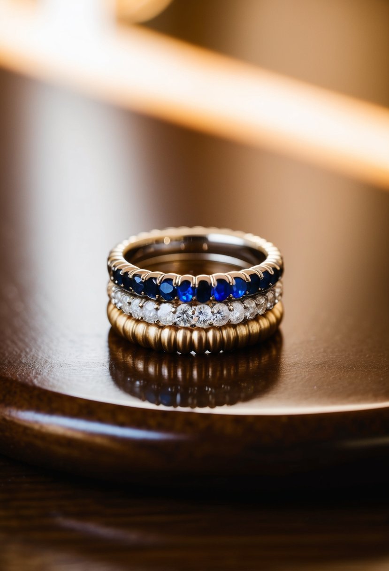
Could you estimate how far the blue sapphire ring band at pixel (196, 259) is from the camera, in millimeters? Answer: Approx. 134 millimeters
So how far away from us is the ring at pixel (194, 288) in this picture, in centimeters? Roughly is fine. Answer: Approx. 11 centimeters
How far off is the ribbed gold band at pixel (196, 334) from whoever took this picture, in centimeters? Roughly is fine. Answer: Approx. 11 centimeters
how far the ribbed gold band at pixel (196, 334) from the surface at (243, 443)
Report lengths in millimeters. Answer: Approx. 18 millimeters
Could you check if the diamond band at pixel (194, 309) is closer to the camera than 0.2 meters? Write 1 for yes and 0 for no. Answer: 1
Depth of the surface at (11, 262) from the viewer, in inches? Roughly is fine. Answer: Approx. 5 inches
